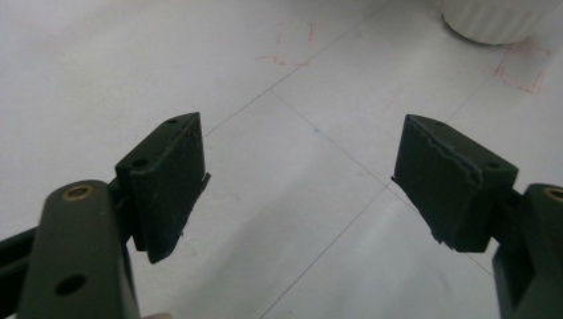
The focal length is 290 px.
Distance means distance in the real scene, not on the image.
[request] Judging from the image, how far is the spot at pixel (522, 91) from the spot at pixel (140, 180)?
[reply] about 22.0 centimeters
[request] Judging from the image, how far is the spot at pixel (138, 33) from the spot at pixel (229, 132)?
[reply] about 11.5 centimeters
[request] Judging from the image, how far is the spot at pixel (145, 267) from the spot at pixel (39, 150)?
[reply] about 10.0 centimeters
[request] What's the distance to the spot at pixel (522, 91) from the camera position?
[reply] about 17.9 centimeters
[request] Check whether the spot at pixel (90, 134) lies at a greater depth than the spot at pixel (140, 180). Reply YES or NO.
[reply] YES
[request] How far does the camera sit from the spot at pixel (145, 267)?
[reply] about 13.6 centimeters
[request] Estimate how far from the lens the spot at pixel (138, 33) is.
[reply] about 21.2 centimeters
